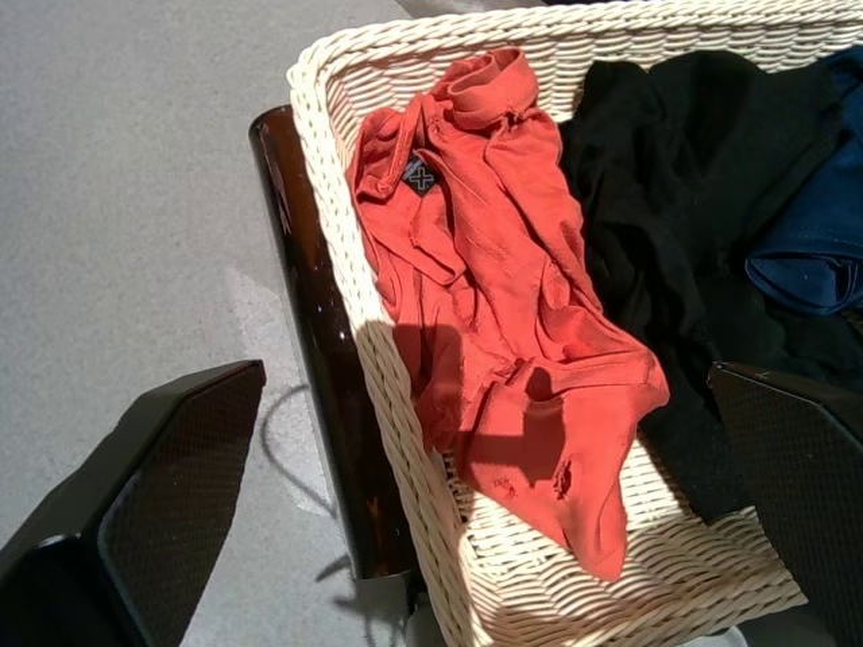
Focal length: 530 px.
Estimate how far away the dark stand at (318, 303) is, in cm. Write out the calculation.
True size ≈ 27.6 cm
Edges: (269, 111), (388, 575)
Size in the image = sqrt((388 - 269)^2 + (575 - 111)^2) = 479 px
Depth = focal length * true size / size in the image = 530 * 27.6 / 479 = 30.5 cm
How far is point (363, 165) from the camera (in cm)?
28.5
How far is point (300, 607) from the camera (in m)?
0.60
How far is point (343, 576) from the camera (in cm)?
61.0
